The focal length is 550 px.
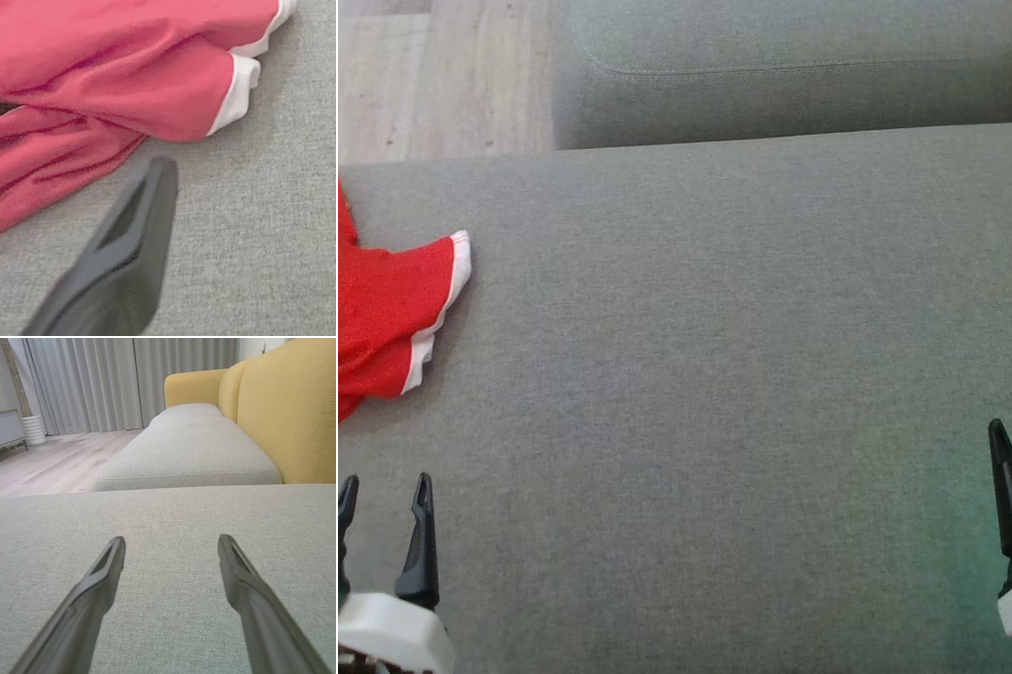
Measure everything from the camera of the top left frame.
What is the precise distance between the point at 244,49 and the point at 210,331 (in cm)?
13.8

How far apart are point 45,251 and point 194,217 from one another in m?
0.057

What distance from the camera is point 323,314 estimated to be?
7.20 inches

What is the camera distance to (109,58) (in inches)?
9.12

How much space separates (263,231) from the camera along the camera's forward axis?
210mm

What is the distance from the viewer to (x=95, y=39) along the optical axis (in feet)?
0.743

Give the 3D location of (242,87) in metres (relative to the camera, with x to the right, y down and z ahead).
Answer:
(0.032, -0.034, 0.231)

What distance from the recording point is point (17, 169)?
0.228 m

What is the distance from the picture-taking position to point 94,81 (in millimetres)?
226

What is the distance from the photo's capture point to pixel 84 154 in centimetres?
23.8

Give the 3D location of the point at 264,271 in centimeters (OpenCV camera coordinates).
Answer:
(3.5, 3.7, 19.9)

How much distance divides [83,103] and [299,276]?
0.108 m

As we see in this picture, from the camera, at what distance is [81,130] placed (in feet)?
0.796

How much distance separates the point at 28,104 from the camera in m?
0.241

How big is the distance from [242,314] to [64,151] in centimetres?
9.7

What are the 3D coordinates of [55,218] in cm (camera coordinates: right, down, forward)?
(-4.4, 2.0, 23.4)

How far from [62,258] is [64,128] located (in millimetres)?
56

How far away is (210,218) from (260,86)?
8.6cm
